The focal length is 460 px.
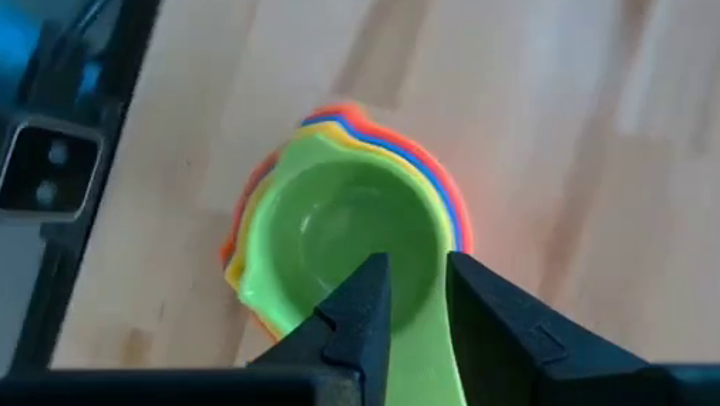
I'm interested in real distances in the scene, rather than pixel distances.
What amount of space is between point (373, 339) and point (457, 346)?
0.034 metres

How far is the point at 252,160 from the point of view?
0.740 ft

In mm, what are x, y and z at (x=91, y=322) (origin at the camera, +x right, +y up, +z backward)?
(-137, -61, -241)

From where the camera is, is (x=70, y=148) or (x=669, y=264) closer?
(x=669, y=264)

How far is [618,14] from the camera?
195 mm

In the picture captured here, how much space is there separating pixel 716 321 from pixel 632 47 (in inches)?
4.77

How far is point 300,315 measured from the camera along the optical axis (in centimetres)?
16.1

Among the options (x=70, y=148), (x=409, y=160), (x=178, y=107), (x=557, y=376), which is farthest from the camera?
(x=178, y=107)

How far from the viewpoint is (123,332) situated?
23.7 cm

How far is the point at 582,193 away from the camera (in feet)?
0.645

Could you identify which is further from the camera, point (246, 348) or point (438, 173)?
point (246, 348)

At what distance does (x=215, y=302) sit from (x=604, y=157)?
0.192 meters

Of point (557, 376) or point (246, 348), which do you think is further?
point (246, 348)

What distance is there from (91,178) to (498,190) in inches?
7.62

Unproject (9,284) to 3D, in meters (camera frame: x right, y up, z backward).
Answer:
(-0.186, -0.043, -0.250)

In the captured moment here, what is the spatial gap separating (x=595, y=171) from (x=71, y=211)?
0.241 m

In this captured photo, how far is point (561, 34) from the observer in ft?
0.654

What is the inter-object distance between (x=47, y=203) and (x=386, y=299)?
0.635 ft

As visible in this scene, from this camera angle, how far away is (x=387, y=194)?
0.163 metres

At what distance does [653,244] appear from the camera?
0.191m

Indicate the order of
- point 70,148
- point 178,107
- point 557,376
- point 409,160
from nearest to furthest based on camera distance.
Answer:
point 557,376 → point 409,160 → point 70,148 → point 178,107

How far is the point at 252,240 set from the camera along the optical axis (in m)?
0.156

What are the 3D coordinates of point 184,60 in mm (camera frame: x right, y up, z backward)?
(-89, 72, -234)
